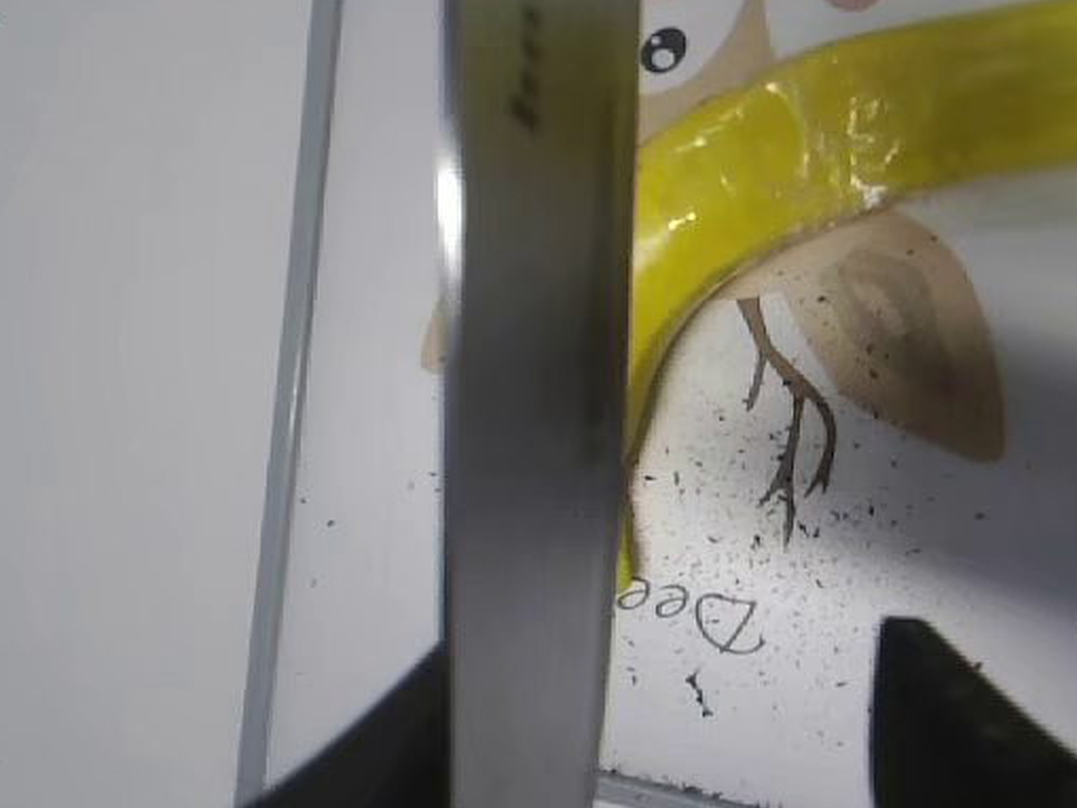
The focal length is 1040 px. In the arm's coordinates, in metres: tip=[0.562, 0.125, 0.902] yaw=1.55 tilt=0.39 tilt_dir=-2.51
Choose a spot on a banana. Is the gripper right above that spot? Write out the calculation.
Banana: at (944, 94)
Spot straight below the gripper: (817, 533)
Error right in the picture ≈ 0.026 m
Error up in the picture ≈ 0.091 m
Picture right, in the arm's axes = (cos(yaw), sin(yaw)) = (cos(1.55), sin(1.55)) = (0.021, 1.000)
Picture up, in the arm's axes = (-sin(yaw), cos(yaw)) = (-1.000, 0.021)
Move = error right × picture right + error up × picture up = 0.026 × (0.021, 1.000) + 0.091 × (-1.000, 0.021) = (-0.090, 0.028) m
Target = tip + move = (0.562, 0.125) + (-0.090, 0.028) = (0.472, 0.153) m
Length of the move = √((-0.090)² + 0.028²) = 0.094 m
Lined up (within 0.02 m)? 0.094 ≥ 0.02, so no
